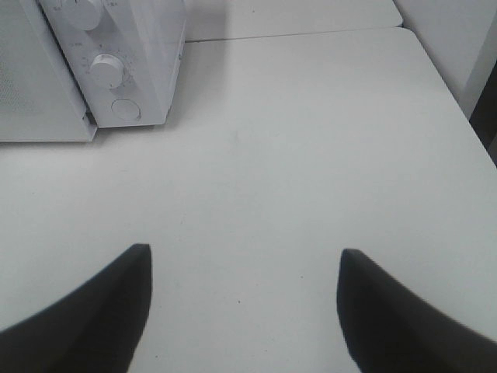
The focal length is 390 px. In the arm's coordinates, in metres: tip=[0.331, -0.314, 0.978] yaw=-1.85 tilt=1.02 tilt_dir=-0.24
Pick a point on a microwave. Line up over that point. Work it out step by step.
Microwave: pixel (147, 47)
Where the gripper would land: below the image
Offset right in the image: about -0.123 m
Offset up in the image: about 0.354 m
Image right, in the arm's axes = (cos(yaw), sin(yaw)) = (cos(-1.85), sin(-1.85)) = (-0.276, -0.961)
Image up, in the arm's axes = (-sin(yaw), cos(yaw)) = (0.961, -0.276)
Move = offset right * image right + offset up * image up = -0.123 * (-0.276, -0.961) + 0.354 * (0.961, -0.276) = (0.374, 0.020) m
Target = tip + move = (0.331, -0.314) + (0.374, 0.020) = (0.705, -0.294) m
Length of the move = sqrt(0.374^2 + 0.020^2) = 0.375 m
Lined up already (within 0.02 m)? 0.375 >= 0.02, so no
